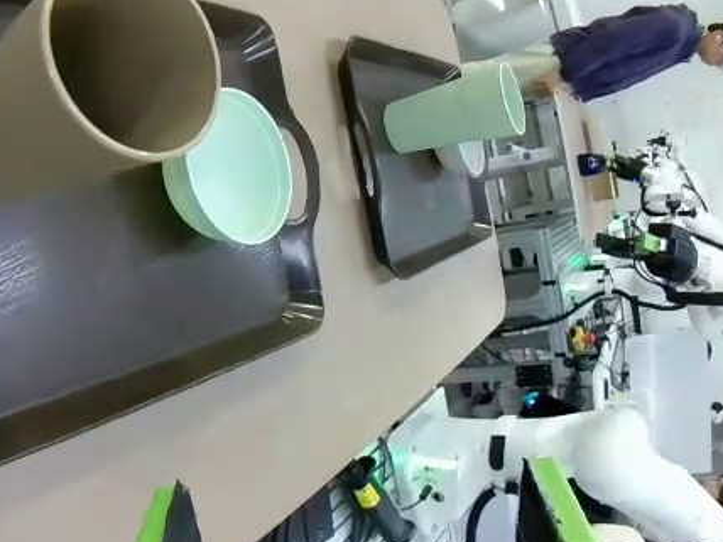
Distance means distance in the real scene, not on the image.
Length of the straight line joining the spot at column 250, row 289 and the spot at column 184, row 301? about 2.9 inches
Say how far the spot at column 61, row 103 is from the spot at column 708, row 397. about 99.9 inches
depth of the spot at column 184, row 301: about 17.1 inches
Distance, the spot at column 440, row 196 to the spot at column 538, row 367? about 67.7 inches
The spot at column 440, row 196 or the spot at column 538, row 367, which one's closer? the spot at column 440, row 196
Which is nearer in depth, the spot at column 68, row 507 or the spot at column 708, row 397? the spot at column 68, row 507
